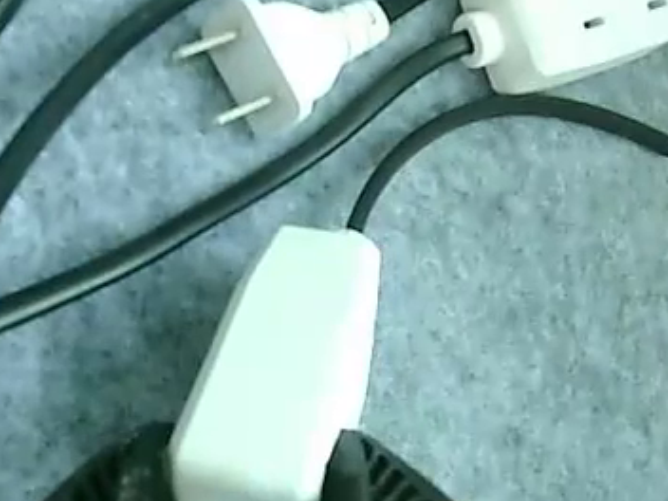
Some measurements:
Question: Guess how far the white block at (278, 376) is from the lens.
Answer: 11.4 centimetres

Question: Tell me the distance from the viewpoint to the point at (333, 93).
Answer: 17.3 centimetres

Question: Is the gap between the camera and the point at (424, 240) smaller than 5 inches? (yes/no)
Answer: no

